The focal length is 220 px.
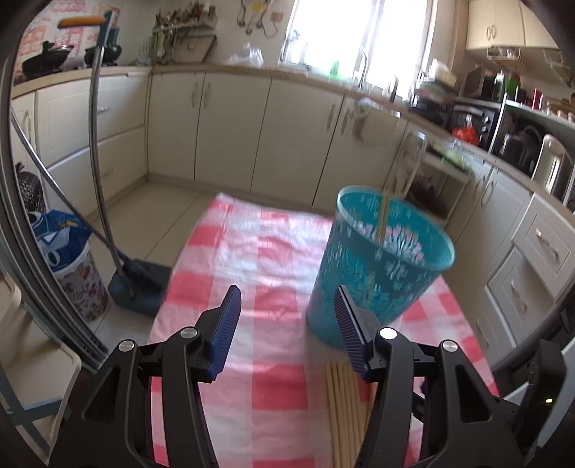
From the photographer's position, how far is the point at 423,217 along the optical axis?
0.232 meters

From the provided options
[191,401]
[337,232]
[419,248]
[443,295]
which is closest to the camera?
[191,401]

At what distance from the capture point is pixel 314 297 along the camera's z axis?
0.245 metres

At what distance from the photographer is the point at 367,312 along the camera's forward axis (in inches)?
3.68

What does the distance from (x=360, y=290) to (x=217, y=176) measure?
1.247 m

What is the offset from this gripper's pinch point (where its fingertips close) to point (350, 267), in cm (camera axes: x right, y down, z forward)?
(5.4, -0.7, 4.8)

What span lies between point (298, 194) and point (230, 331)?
4.024ft

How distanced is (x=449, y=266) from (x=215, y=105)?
4.048ft

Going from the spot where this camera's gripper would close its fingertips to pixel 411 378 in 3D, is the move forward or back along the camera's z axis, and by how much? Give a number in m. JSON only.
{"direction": "back", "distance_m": 0.079}

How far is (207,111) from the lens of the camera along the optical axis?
102.9 centimetres

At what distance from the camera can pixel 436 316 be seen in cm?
30.7

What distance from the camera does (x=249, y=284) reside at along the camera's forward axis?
29.3 centimetres

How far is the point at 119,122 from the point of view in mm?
823

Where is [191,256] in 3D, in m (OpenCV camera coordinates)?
(-0.140, 0.033, 0.305)

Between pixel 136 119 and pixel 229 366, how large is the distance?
4.523 feet

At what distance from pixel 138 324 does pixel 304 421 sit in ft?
2.163

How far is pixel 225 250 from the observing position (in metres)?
0.334

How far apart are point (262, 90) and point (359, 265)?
110.0 cm

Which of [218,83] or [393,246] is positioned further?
[218,83]

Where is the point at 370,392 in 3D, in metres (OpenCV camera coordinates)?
(0.097, 0.182, 0.193)

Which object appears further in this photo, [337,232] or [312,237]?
[312,237]

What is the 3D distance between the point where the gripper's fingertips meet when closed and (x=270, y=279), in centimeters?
18.5

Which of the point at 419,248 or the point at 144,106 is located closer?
the point at 419,248

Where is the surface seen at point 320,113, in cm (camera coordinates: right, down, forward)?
(17.6, -60.8, 99.8)

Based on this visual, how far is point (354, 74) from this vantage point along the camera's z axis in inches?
50.51

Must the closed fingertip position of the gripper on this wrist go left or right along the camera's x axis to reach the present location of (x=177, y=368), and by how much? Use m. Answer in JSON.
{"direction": "left", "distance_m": 0.033}

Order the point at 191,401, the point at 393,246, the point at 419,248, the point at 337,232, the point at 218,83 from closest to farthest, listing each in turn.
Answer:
1. the point at 191,401
2. the point at 337,232
3. the point at 419,248
4. the point at 393,246
5. the point at 218,83
